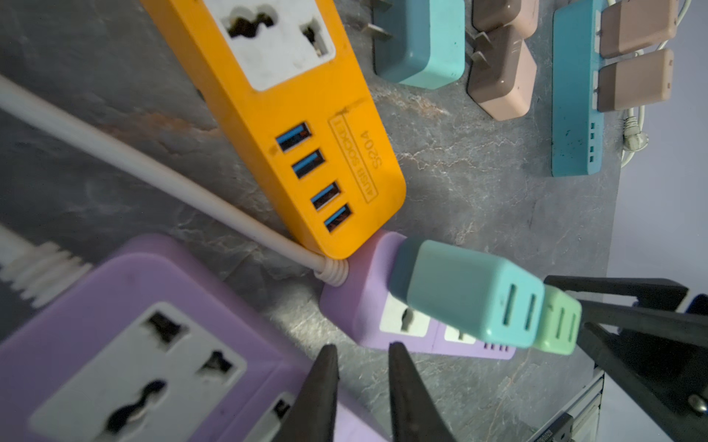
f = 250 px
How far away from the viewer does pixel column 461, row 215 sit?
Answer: The distance from the camera to pixel column 461, row 215 is 18.9cm.
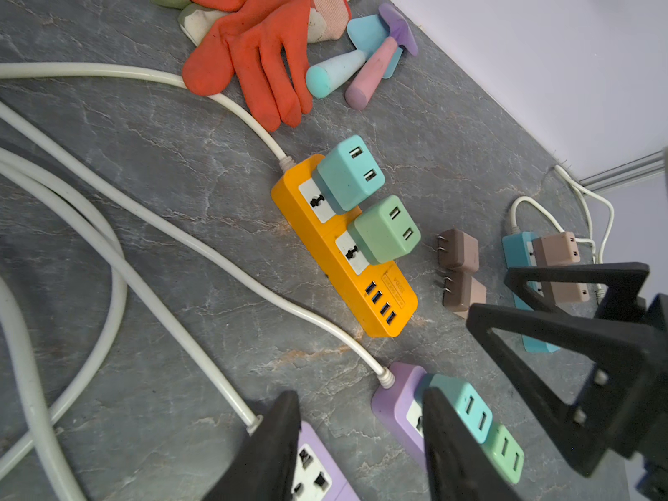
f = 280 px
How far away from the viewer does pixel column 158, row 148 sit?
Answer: The distance from the camera to pixel column 158, row 148 is 21.2cm.
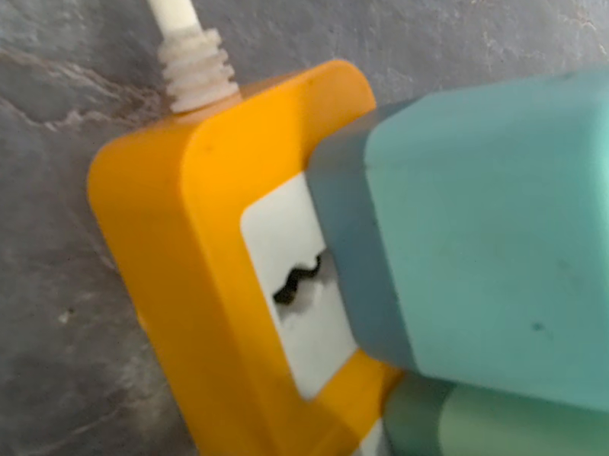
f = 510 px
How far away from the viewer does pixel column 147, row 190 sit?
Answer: The distance from the camera to pixel column 147, row 190 is 7.5cm.
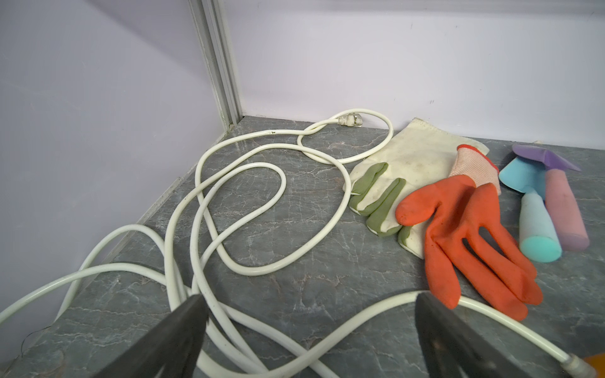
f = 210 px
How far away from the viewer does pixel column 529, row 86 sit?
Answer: The distance from the camera to pixel column 529, row 86 is 33.8cm.
